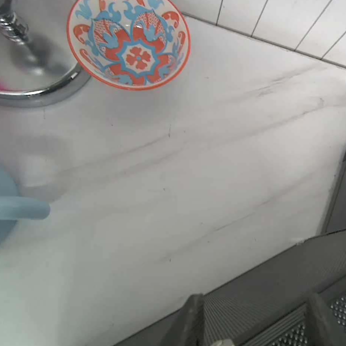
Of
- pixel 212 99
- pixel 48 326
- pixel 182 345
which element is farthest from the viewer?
pixel 212 99

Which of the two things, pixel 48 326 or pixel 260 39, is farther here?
pixel 260 39

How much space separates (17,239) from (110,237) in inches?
3.35

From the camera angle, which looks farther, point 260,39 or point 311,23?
point 260,39

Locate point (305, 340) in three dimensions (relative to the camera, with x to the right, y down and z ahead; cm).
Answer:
(3.6, 4.3, 6.3)

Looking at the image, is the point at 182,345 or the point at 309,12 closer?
the point at 182,345

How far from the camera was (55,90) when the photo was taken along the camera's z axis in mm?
327

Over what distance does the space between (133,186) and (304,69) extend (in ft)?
0.997

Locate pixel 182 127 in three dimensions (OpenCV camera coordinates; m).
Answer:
(0.015, -0.056, 0.335)

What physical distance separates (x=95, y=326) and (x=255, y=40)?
41.1 centimetres

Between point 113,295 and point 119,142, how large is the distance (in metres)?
0.160

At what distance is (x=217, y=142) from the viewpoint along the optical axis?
0.335 meters

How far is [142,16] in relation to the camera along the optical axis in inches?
12.69

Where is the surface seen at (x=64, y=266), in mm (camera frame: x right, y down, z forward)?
(-106, 91, 310)

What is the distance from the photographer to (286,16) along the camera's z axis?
0.328m

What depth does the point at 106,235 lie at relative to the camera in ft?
1.034

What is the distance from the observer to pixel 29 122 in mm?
329

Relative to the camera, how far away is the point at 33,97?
0.323m

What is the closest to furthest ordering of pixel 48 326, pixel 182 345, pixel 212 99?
1. pixel 182 345
2. pixel 48 326
3. pixel 212 99

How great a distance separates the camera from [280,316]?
90 mm

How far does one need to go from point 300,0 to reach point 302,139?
0.180m

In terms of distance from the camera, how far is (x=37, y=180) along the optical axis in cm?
31.9

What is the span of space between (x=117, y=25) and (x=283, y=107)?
240 mm
